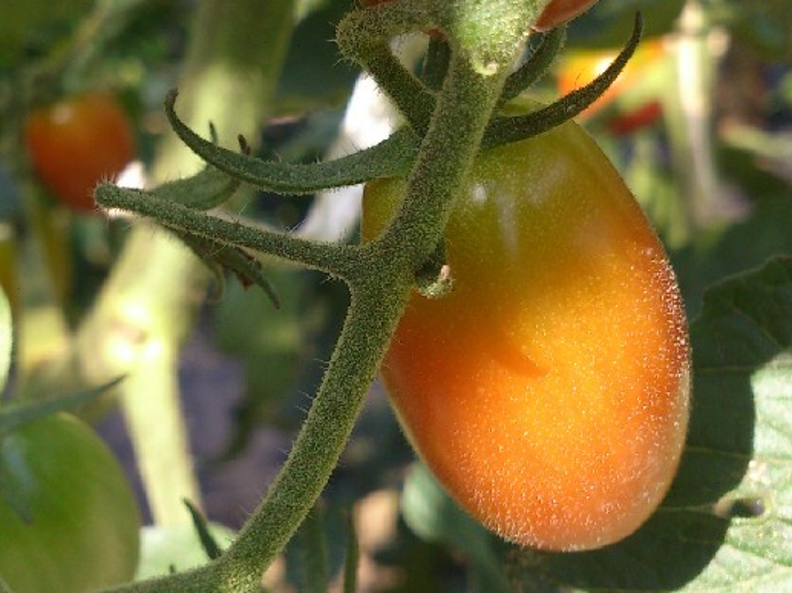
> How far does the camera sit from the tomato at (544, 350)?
The distance between the lens and the tomato at (544, 350) is 18.1 cm.
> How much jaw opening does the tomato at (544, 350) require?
The real-world width of the tomato at (544, 350) is close to 2.9 cm.
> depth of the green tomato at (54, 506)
Looking through the camera, the green tomato at (54, 506) is about 22.4 cm away.
